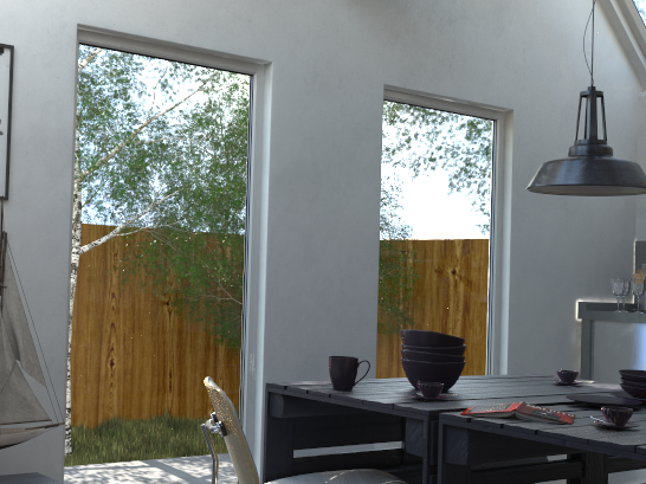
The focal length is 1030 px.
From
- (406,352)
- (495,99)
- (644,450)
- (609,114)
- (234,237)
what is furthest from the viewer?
(609,114)

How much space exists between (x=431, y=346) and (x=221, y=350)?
1.25m

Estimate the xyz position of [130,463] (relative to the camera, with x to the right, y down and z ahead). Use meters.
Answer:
(-0.81, 0.92, 4.23)

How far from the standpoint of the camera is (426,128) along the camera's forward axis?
5.40 m

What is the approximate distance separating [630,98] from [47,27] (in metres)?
3.87

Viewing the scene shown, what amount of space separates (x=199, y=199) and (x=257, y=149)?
0.37 m

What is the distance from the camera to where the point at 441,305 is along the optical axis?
547 centimetres

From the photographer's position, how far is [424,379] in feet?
11.9

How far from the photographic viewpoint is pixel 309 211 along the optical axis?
477 centimetres

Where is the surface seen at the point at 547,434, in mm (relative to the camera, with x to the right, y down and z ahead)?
(572, 503, 2768)

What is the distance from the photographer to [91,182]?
13.5 ft

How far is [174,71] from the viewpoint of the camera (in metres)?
4.40

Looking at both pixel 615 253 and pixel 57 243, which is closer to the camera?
pixel 57 243

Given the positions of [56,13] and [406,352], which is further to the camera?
[56,13]

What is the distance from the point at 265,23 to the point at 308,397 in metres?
1.89

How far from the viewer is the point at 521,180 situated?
5784 millimetres

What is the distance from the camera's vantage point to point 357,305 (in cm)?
497

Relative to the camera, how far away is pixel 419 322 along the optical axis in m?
5.35

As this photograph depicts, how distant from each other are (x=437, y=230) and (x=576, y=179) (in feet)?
6.12

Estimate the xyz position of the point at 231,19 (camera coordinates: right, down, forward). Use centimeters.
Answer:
(-39, -97, 449)

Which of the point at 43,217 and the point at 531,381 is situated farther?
the point at 531,381

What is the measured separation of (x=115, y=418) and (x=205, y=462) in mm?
507

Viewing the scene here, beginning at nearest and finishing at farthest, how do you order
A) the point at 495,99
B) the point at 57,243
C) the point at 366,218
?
the point at 57,243 → the point at 366,218 → the point at 495,99
